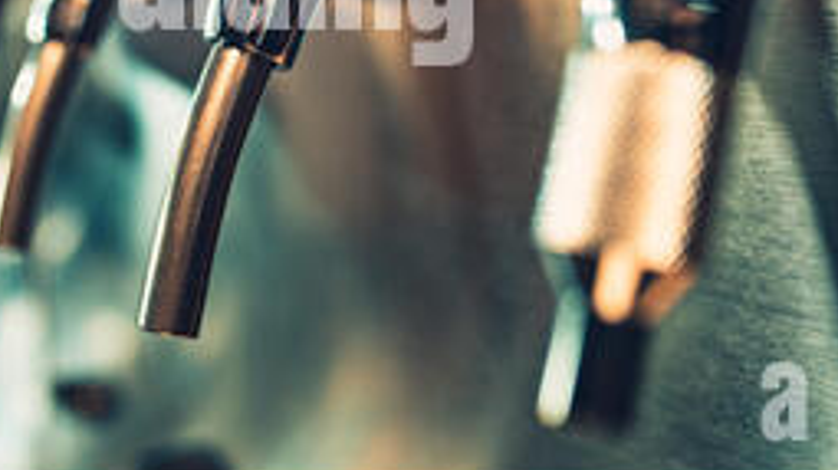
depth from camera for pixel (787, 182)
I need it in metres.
0.508 metres.

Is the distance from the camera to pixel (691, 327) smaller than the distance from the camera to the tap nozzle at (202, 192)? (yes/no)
No.

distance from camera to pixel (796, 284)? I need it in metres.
0.506 metres.

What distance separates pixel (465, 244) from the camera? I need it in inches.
24.5 inches.

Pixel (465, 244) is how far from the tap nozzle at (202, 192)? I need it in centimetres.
18.6 centimetres.

